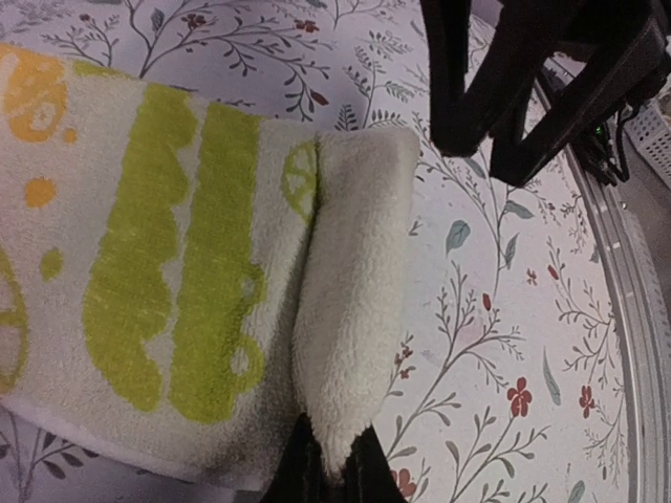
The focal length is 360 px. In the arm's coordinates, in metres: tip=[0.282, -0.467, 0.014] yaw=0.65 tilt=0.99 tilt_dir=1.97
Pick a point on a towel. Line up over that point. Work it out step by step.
Towel: pixel (203, 252)
Spot straight below the gripper: (319, 426)
Error right in the image ≈ -0.042 m
Error up in the image ≈ 0.048 m
Image right, in the arm's axes = (cos(yaw), sin(yaw)) = (cos(0.65), sin(0.65)) = (0.796, 0.605)
Image up, in the arm's axes = (-sin(yaw), cos(yaw)) = (-0.605, 0.796)
Move = error right × image right + error up × image up = -0.042 × (0.796, 0.605) + 0.048 × (-0.605, 0.796) = (-0.062, 0.013) m
New position = tip + move = (0.282, -0.467) + (-0.062, 0.013) = (0.220, -0.454) m
Length of the move = √((-0.062)² + 0.013²) = 0.063 m
Already lined up (within 0.02 m)? 0.063 ≥ 0.02, so no
